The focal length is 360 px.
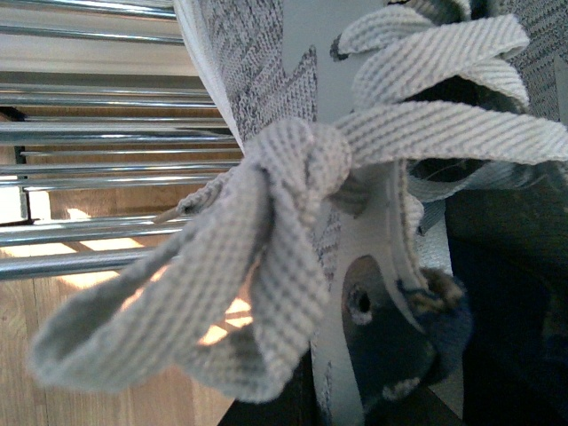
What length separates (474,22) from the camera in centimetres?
6.2

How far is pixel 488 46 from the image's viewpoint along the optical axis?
0.204ft

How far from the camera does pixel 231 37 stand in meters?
0.100

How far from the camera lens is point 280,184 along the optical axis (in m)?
0.056

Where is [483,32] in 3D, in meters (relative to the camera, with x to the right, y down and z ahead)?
(0.036, -0.033, 0.062)

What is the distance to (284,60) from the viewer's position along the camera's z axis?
0.084 meters

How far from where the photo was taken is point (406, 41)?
0.059m

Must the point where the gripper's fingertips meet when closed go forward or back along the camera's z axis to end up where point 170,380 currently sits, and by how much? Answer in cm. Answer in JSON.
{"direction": "forward", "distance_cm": 61.3}

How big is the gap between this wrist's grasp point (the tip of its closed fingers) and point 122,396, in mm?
738

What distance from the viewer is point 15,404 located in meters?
0.635

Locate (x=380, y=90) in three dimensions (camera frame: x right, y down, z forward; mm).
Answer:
(17, -22, 61)

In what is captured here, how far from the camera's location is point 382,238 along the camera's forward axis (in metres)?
0.061

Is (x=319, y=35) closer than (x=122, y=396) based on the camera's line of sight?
Yes

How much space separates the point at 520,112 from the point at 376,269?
0.046m

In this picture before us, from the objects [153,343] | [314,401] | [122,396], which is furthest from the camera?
[122,396]

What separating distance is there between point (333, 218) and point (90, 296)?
44 millimetres

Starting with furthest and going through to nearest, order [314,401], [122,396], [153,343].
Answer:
[122,396]
[314,401]
[153,343]

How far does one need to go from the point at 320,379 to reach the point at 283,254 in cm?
3.1

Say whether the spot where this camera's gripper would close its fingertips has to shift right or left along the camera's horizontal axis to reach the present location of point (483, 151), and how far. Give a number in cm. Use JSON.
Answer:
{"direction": "right", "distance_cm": 2.5}

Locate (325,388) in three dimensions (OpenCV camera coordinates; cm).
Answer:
(0.8, 3.4, 7.1)

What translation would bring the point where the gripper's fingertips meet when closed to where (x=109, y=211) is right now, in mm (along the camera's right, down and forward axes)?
(-337, -33, 563)

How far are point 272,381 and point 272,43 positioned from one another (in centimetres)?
7.6

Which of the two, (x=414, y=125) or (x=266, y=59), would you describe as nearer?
(x=414, y=125)

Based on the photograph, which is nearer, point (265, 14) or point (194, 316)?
point (194, 316)

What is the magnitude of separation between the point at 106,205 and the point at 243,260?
68.9cm

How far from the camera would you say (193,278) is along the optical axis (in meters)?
0.053
